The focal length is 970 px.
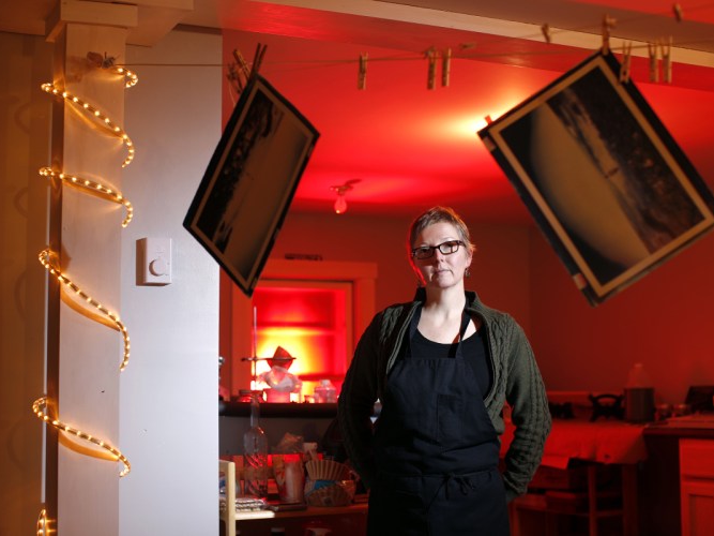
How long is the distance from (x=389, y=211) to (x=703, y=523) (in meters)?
3.26

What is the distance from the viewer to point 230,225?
217 centimetres

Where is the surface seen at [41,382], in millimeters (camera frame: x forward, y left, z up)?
(2874, 937, -338)

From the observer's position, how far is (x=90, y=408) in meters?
2.57

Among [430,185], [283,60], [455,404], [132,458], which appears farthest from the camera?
[430,185]

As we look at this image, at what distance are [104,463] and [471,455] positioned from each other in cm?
100

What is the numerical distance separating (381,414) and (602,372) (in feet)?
16.9

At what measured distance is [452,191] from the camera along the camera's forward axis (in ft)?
21.5

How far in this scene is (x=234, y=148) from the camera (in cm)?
217

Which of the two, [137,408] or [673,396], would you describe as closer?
[137,408]

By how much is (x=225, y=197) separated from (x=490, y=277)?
230 inches

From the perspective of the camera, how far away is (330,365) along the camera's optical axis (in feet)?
24.7

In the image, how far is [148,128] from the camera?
2.97 meters

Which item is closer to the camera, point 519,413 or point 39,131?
point 519,413

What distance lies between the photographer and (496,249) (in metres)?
7.90

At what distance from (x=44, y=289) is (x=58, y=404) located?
0.49m

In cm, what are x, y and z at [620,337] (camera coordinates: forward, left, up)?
(699, -188, -49)

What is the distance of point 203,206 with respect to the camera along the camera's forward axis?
2206 millimetres

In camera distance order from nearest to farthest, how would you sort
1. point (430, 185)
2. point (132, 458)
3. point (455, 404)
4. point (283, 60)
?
1. point (455, 404)
2. point (132, 458)
3. point (283, 60)
4. point (430, 185)

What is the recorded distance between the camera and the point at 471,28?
2997mm

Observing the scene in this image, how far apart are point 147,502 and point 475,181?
3.86m

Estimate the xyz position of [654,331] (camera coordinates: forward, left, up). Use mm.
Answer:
(6661, -2029, -434)
